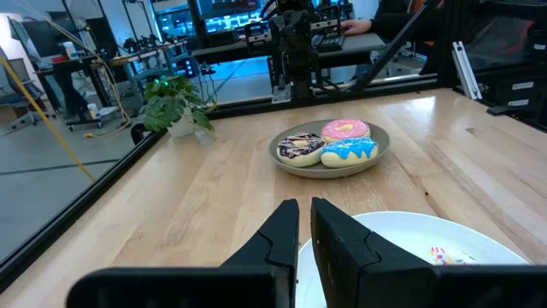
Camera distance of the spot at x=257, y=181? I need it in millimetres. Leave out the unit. 425
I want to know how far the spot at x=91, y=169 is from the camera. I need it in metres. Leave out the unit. 2.379
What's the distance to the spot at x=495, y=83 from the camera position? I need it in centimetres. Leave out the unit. 60.9
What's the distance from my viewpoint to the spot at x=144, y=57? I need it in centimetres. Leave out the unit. 380.4
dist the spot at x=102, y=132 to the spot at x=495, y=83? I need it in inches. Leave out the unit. 144.0
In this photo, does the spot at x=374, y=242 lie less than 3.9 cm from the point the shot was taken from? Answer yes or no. No.
